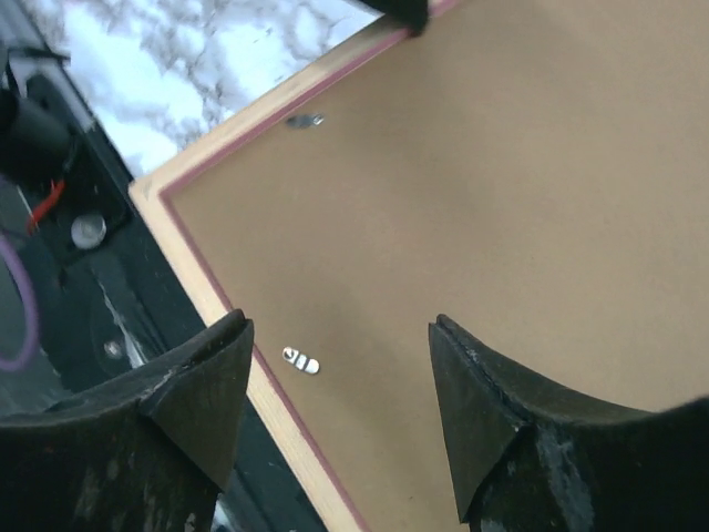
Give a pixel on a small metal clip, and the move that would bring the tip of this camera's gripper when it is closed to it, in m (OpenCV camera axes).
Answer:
(300,360), offset (-0.026, 0.031, 0.092)

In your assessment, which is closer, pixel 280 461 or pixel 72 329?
pixel 280 461

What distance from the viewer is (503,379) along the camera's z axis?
88mm

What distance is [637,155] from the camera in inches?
9.92

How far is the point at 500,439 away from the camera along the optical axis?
79 mm

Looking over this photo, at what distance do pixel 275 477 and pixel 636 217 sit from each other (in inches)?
10.59

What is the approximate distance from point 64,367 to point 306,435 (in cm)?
21.4

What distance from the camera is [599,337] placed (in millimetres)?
234

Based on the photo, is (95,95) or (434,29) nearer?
(434,29)

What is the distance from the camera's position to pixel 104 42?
41.3 cm

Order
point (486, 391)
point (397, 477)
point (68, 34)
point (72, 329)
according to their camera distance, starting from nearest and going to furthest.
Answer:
1. point (486, 391)
2. point (397, 477)
3. point (72, 329)
4. point (68, 34)

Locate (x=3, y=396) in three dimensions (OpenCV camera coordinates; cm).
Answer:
(-27.0, 9.7, 32.7)

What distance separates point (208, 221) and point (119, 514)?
0.207 metres

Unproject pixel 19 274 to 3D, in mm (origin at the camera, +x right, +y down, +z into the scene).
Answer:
(-276, 4, 350)

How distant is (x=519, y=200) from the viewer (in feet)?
0.840

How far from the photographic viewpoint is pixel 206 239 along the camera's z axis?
0.258 metres

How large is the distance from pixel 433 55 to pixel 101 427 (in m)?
0.274

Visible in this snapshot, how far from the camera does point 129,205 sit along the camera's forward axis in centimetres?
35.4
